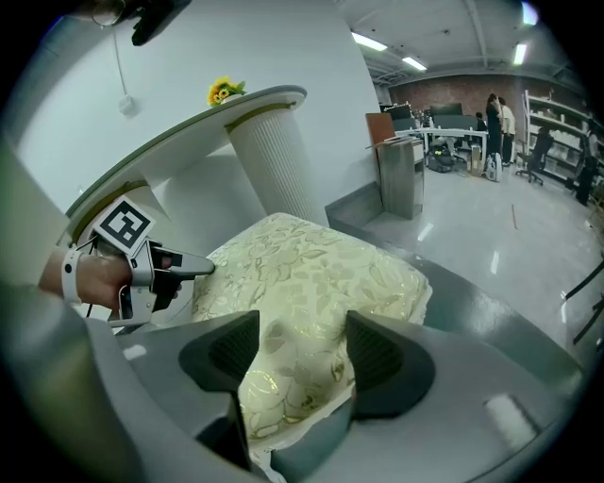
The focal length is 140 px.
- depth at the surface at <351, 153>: 42.8 in.
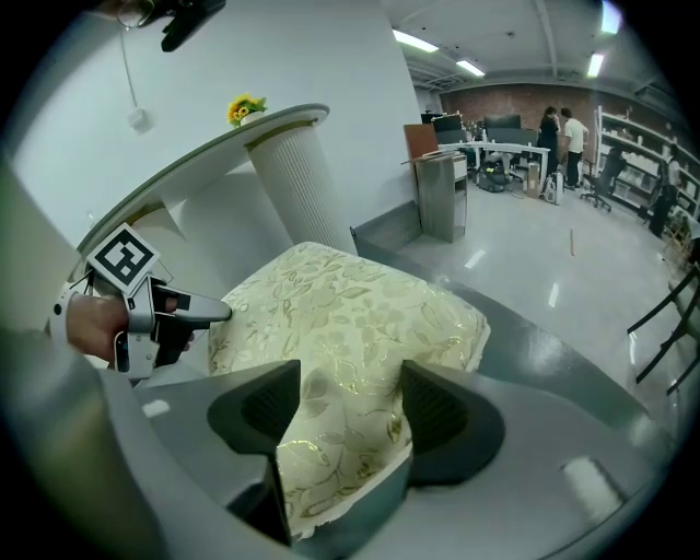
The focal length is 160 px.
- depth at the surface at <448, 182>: 40.1 in.
